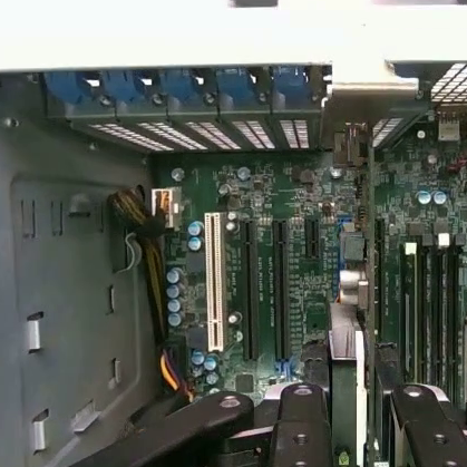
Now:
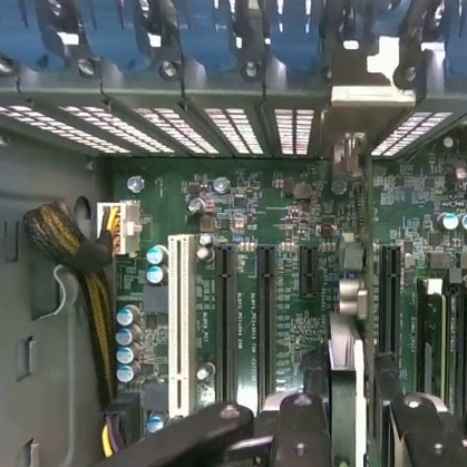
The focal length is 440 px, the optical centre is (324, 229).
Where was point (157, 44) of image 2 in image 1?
[201, 82]
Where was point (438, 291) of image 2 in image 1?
[413, 252]
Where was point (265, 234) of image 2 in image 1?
[278, 211]
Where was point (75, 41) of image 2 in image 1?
[149, 83]
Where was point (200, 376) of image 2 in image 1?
[231, 320]
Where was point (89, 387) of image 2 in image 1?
[148, 329]
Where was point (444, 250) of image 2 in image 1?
[420, 221]
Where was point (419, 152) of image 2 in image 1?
[400, 142]
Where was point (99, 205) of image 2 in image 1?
[153, 191]
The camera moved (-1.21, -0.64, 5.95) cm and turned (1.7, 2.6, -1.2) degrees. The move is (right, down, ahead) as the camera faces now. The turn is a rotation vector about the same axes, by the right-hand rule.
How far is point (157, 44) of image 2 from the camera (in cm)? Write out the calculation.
Same point in image 1: (201, 82)
Lens distortion: small
Corrected for the turn = (201, 82) rotated by (-1.7, -2.6, 1.2) degrees = (183, 92)
Parallax in y = 92 - 44 = 48 px
Pixels from centre = 92 - 229 = -137 px
Depth = (focal length · move down - pixels from centre · move ahead) / parallax = (440 · (-0.64) - (-137) · 5.95) / 48 = (-281.6 - (-815.15)) / 48 = 533.55 / 48 = 11.1 cm
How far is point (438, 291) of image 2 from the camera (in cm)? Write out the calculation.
Same point in image 1: (413, 252)
Lens distortion: small
Corrected for the turn = (413, 252) rotated by (-1.7, -2.6, 1.2) degrees = (392, 267)
Parallax in x = 392 - 438 = -46 px
Pixels from centre = 392 - 324 = 68 px
Depth = (focal length · move right - pixels from centre · move ahead) / parallax = (440 · (-1.21) - 68 · 5.95) / (-46) = (-532.4 - 404.6) / (-46) = -937 / (-46) = 20.4 cm
